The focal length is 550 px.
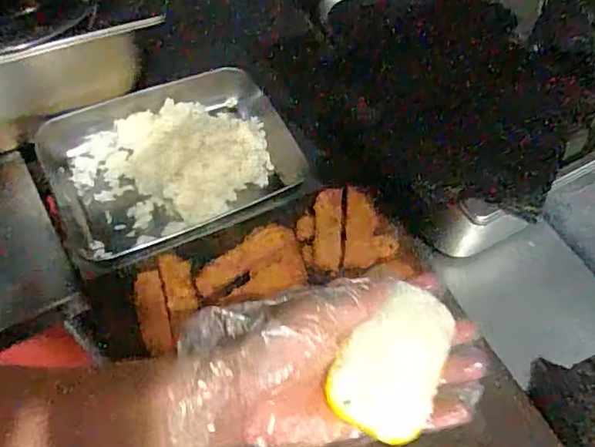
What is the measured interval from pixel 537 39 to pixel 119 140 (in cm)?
45.8

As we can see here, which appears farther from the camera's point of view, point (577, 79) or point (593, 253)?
point (593, 253)

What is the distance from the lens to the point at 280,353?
296 mm

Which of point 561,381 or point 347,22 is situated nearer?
point 561,381

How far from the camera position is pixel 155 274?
512mm

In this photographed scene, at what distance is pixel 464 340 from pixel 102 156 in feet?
1.508

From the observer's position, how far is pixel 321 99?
0.691 metres

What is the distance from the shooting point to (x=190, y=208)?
59.3 centimetres

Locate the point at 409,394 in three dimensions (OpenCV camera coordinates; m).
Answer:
(0.063, 0.097, 0.313)

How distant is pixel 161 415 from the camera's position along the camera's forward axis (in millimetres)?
297

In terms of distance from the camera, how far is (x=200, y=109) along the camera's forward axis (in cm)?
66.6

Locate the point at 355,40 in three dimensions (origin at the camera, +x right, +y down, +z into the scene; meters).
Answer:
(0.068, -0.214, 0.648)

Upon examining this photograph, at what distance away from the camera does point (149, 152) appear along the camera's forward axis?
0.629 meters

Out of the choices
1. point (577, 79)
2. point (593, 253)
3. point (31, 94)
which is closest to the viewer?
point (577, 79)

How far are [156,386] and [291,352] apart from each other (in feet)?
0.244

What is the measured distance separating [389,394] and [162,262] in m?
0.279

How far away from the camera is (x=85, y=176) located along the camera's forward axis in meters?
0.625

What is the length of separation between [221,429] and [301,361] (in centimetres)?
5.7

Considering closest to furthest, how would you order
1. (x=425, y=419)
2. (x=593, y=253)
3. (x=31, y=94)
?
(x=425, y=419), (x=593, y=253), (x=31, y=94)

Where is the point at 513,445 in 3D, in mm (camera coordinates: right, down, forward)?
(173, 178, 442)

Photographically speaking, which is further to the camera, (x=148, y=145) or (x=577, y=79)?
(x=148, y=145)

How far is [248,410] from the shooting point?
296mm

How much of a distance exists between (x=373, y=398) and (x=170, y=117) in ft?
1.483
